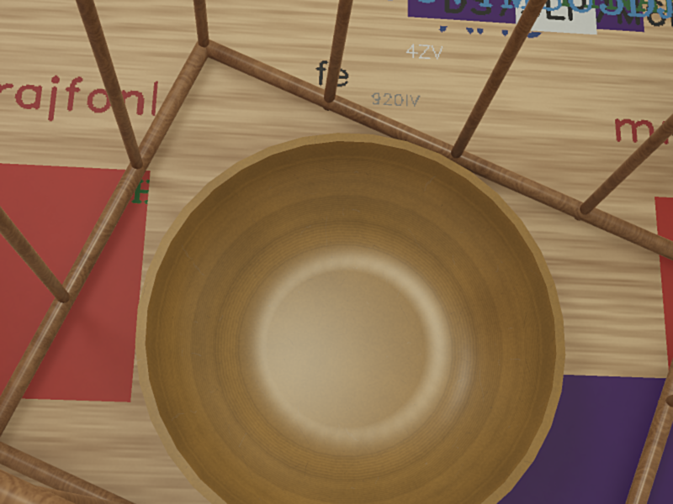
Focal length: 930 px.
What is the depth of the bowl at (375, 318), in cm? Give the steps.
True size ≈ 13.5 cm
Endpoints: (137, 318), (562, 318)
Size in pixels = 562 - 137 = 425 px
Distance = focal length × true size / size in pixels = 930 × 13.5 / 425 = 29.5 cm
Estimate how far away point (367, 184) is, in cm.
32.4
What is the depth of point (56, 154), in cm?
33.4
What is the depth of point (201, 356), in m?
0.307
